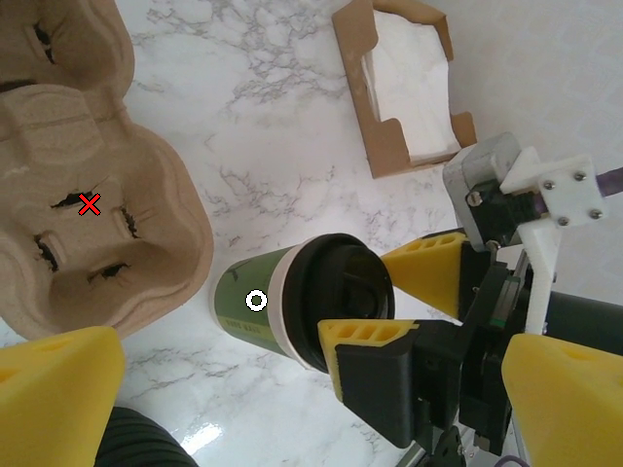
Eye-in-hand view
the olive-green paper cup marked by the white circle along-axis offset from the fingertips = 122 mm.
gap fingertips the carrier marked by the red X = 183 mm.
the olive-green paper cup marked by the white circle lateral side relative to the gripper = Left.
